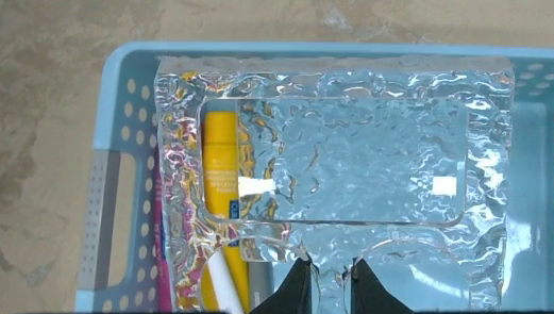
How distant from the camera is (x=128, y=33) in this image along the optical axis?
0.38 metres

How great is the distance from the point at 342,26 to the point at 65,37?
0.23 m

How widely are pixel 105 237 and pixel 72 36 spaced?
0.638 feet

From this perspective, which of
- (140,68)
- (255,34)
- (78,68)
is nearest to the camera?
(140,68)

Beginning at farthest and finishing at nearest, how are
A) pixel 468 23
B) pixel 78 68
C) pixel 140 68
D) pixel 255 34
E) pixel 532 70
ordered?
pixel 78 68
pixel 255 34
pixel 468 23
pixel 140 68
pixel 532 70

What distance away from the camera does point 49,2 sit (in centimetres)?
40.3

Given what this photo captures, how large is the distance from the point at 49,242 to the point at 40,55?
0.489ft

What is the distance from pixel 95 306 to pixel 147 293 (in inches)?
2.04

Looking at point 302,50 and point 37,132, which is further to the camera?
point 37,132

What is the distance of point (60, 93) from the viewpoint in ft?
1.28

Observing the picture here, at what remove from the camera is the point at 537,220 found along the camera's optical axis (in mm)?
296

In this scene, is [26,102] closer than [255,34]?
No

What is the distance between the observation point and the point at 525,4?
0.32 m

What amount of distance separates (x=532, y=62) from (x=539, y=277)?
0.15 meters

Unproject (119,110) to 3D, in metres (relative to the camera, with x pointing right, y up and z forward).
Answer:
(-0.092, 0.028, 0.288)

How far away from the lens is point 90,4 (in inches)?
15.54

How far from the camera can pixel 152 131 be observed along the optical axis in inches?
12.70

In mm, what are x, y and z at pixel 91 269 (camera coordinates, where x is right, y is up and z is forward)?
(-102, -63, 274)

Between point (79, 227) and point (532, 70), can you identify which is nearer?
point (532, 70)

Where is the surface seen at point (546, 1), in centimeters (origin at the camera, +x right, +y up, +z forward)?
(19.9, 11.5, 31.5)

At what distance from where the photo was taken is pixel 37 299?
373 mm

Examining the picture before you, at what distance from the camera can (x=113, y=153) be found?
0.28 m

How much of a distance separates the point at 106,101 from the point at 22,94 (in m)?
0.15
